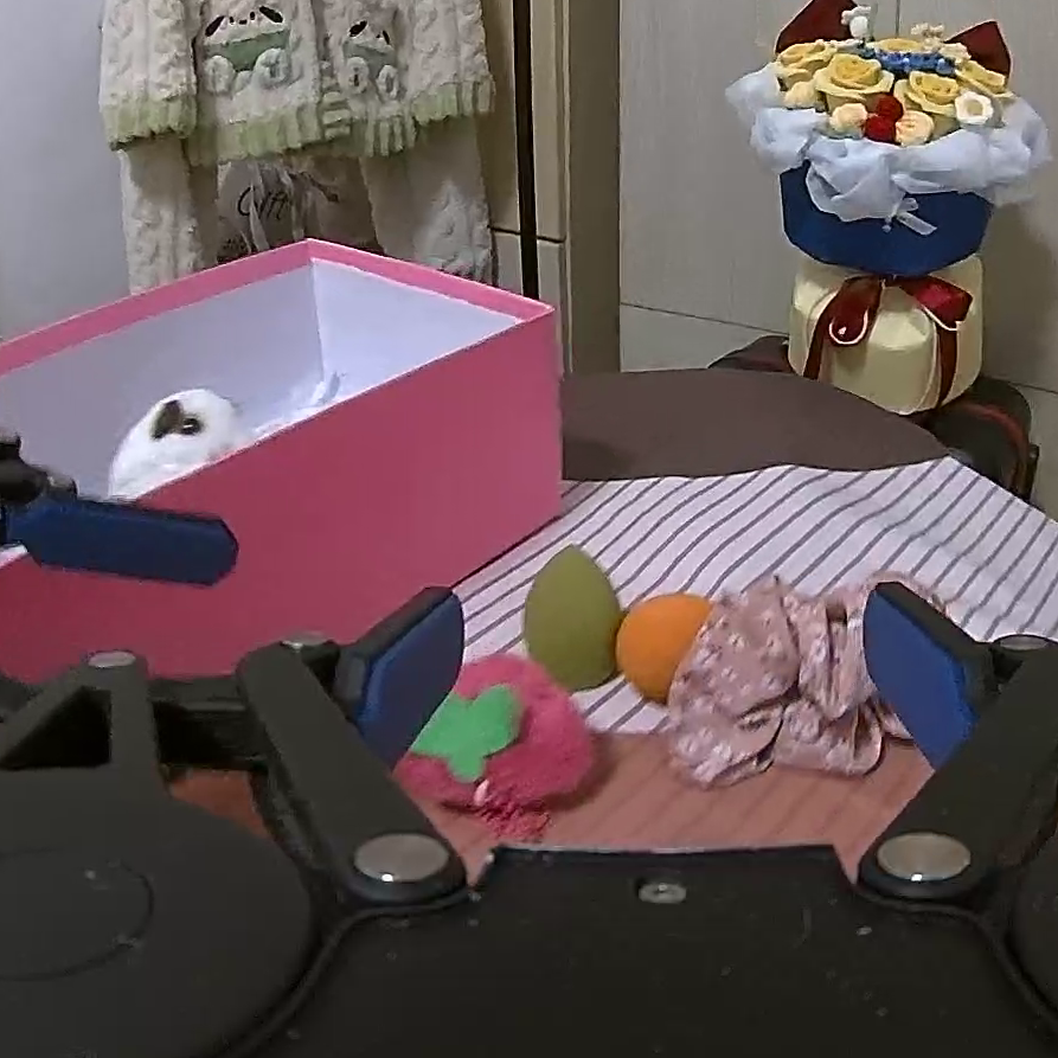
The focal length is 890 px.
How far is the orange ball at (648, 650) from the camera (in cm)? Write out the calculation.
Real size ≈ 3.9 cm
Opposite edges: (631, 684), (679, 592)
Apparent size = √((679 - 631)² + (684 - 592)²) = 104 px
Depth = focal length · real size / apparent size = 890 · 3.9 / 104 = 33.4 cm
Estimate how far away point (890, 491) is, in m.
0.480
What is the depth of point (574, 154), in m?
1.294
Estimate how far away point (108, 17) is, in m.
0.857
